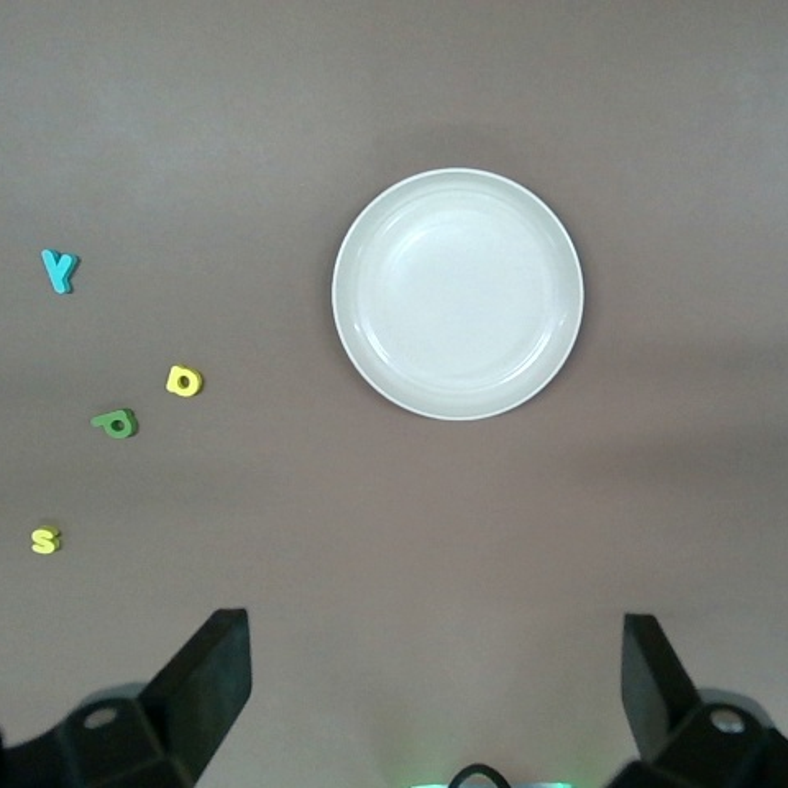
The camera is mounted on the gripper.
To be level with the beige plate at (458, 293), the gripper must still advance 37 cm.
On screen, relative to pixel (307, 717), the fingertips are higher.
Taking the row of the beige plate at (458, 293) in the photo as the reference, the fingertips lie below it.
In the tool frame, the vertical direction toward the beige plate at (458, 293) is up.
